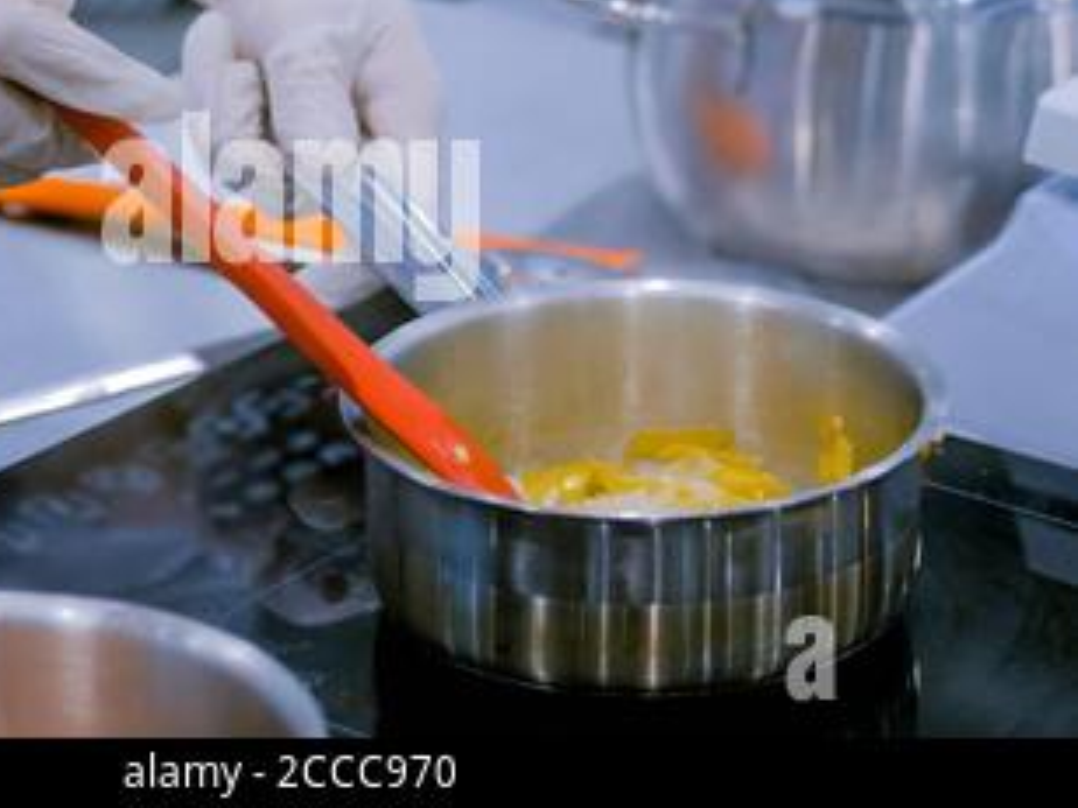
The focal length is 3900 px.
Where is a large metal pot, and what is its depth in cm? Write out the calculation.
Position in the image: (652, 561)
Edge pixels: (372, 512), (918, 463)
Size in pixels = sqrt((918 - 372)^2 + (512 - 463)^2) = 548 px
Physical size ≈ 15.2 cm
Distance from the camera = focal length * physical size / size in pixels = 3900 * 15.2 / 548 = 108.2 cm
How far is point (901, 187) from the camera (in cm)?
134.2
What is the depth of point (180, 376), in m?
1.301
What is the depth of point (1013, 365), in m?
1.235
